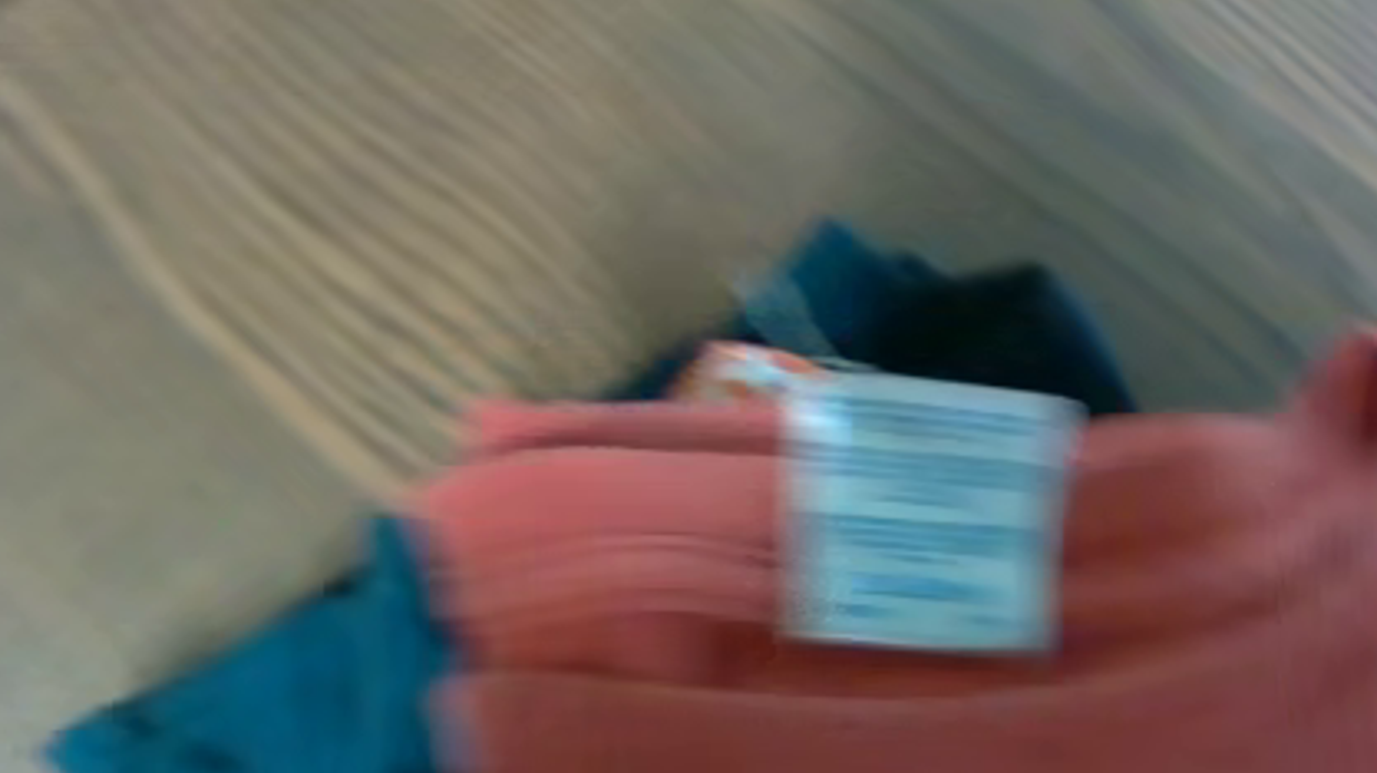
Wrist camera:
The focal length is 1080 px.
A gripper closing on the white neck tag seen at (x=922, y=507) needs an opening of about 38 millimetres.
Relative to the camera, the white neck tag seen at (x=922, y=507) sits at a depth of 145 millimetres.
